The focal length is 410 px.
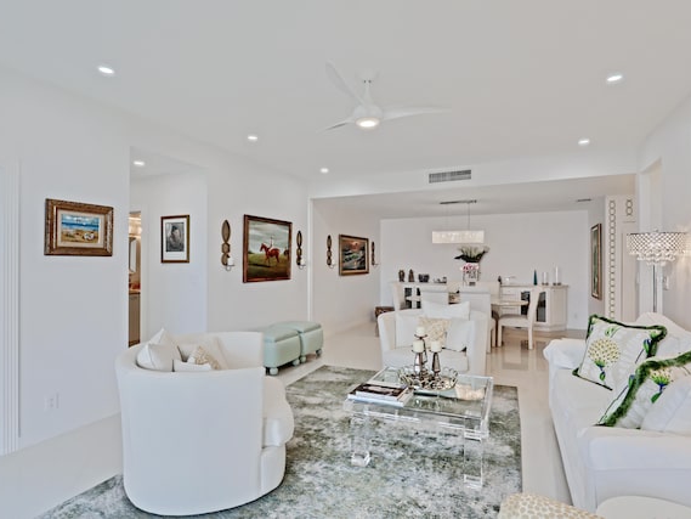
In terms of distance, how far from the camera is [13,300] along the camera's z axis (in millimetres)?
2895

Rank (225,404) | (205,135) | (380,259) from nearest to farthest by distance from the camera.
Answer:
(225,404), (205,135), (380,259)

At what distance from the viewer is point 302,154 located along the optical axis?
5.06m

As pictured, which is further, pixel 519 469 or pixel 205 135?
pixel 205 135

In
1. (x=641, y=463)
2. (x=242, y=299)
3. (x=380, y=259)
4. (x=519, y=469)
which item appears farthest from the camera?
(x=380, y=259)

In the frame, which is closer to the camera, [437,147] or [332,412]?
[332,412]

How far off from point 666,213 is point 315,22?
349 centimetres

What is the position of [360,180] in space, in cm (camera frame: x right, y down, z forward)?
(22, -120, 621)

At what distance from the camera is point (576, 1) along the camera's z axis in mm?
2031

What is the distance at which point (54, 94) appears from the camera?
316cm

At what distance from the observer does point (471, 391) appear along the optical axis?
279 cm

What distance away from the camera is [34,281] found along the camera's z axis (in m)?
3.03

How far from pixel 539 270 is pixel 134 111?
736 centimetres

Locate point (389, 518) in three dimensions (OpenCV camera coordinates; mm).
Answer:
(223, 1311, 2068)

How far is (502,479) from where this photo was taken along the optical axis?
7.94ft

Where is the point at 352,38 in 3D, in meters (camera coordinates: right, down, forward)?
(0.04, -1.30, 2.41)

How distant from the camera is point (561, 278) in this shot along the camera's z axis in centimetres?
786

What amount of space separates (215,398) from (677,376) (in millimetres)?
2147

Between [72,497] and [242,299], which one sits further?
[242,299]

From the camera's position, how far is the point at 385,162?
539cm

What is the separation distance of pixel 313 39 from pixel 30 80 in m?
2.17

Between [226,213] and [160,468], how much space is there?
3317 millimetres

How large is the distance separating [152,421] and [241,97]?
8.07 ft
